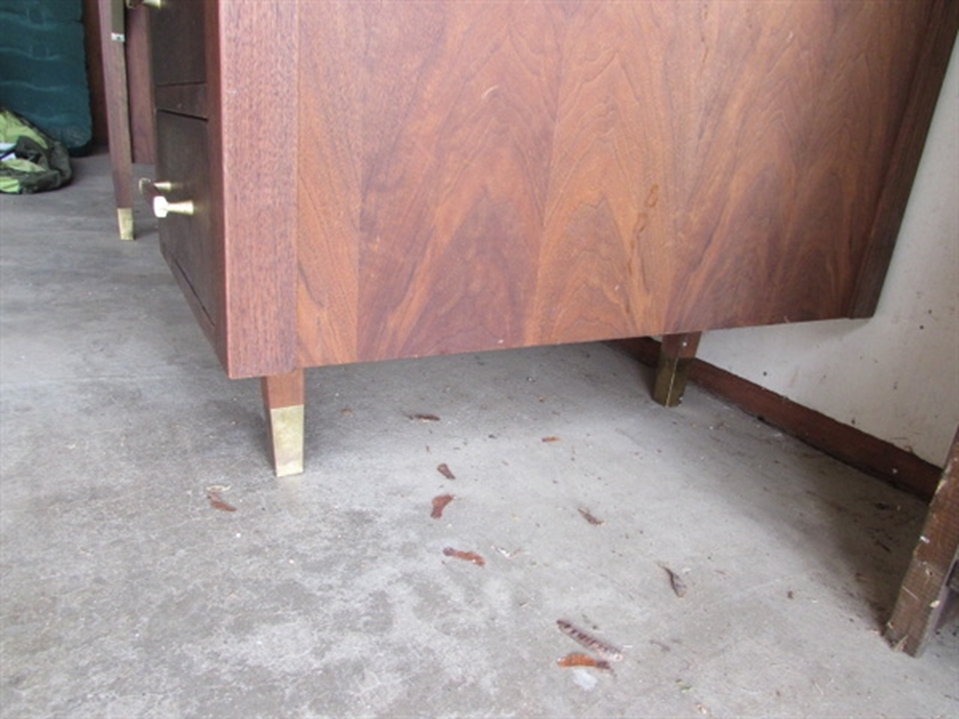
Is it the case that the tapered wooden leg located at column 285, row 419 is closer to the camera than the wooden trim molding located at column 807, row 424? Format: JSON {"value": true}
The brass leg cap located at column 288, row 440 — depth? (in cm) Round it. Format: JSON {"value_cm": 125}
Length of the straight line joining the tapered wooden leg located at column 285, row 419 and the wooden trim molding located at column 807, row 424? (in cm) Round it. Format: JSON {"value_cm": 84}
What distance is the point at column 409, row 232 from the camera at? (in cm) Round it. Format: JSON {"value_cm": 110}
